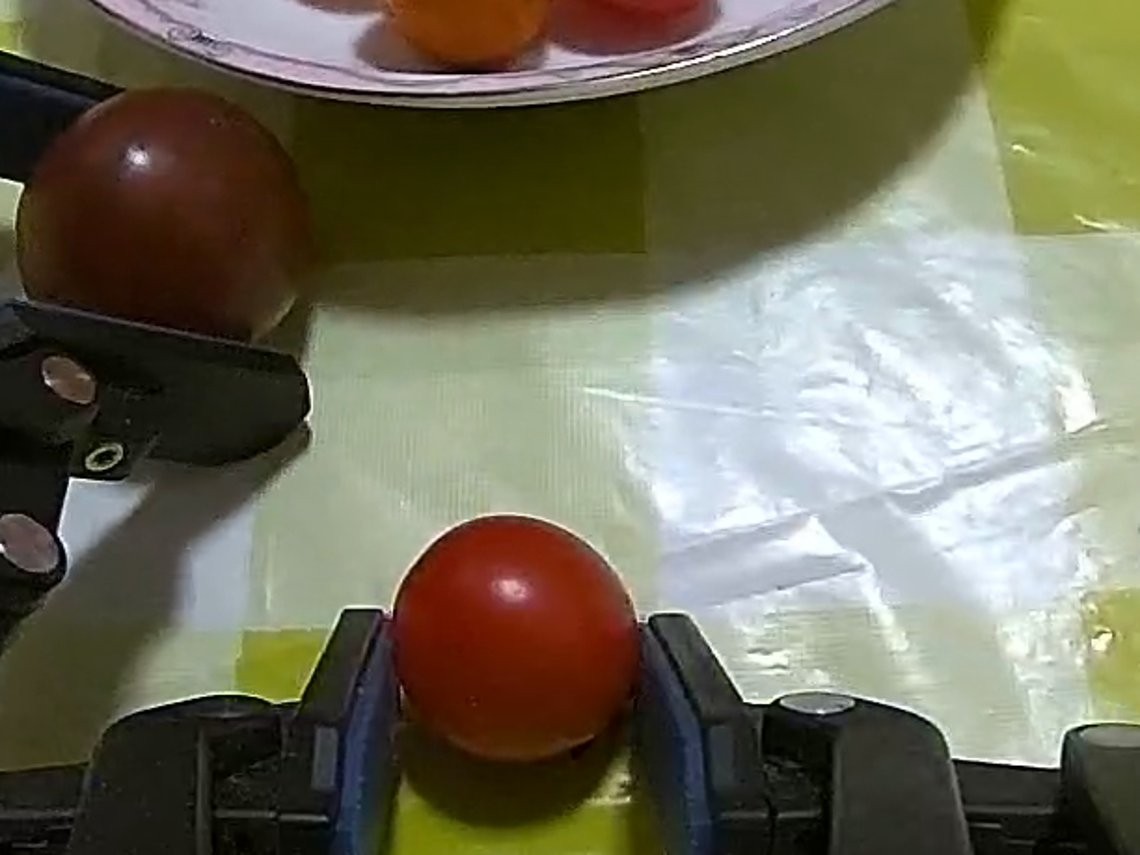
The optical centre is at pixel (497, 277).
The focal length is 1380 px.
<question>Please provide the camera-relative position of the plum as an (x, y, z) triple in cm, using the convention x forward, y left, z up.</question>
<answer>(17.1, 4.6, 1.3)</answer>
